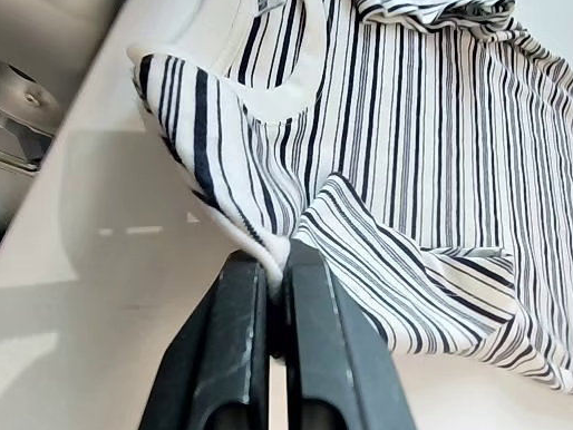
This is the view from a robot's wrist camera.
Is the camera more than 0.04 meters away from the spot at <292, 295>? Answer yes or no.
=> Yes
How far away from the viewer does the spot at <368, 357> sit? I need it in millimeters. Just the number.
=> 60
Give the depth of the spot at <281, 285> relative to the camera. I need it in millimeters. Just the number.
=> 77
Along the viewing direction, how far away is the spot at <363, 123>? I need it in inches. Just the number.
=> 8
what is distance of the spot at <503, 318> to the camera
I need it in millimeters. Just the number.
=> 184
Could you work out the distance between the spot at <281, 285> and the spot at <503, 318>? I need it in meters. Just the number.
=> 0.16
